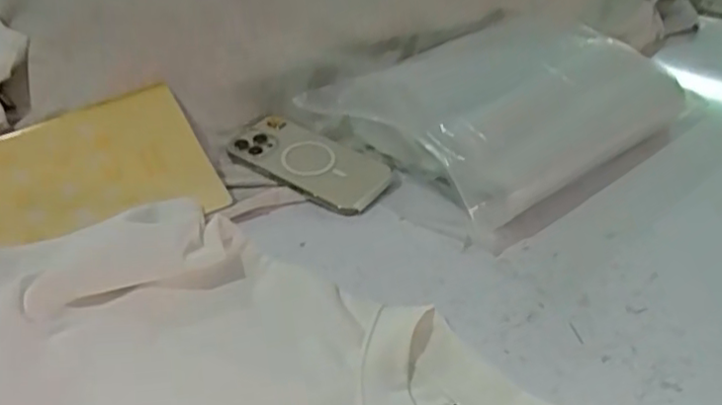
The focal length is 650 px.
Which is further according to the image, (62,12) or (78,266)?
(62,12)

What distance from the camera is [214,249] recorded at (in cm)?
52.5

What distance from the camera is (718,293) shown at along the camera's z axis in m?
0.504

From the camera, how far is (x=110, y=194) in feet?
1.883

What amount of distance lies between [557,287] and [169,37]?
0.390m

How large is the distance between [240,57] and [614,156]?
0.382m

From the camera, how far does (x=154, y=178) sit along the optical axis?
1.904 ft

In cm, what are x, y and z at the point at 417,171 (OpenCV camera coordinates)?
(5.6, -3.1, 64.6)

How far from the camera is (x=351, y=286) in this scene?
1.680 feet

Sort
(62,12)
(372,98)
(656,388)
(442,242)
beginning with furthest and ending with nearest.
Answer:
1. (372,98)
2. (62,12)
3. (442,242)
4. (656,388)

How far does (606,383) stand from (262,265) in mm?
273

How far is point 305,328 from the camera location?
475mm

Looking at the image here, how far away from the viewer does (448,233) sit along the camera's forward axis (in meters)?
0.576

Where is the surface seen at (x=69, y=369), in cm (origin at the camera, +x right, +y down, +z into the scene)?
(-19.6, 11.3, 44.0)

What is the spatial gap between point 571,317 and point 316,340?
0.616 ft

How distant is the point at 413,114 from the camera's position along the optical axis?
77.2cm

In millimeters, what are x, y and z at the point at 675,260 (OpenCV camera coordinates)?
(259, 48, 539)

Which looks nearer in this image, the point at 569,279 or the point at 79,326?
the point at 79,326

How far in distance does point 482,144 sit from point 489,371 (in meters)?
0.201

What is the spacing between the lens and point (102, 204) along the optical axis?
1.871 feet

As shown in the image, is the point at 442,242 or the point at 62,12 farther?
the point at 62,12

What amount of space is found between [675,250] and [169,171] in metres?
0.441

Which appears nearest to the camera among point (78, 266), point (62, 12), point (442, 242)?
point (78, 266)
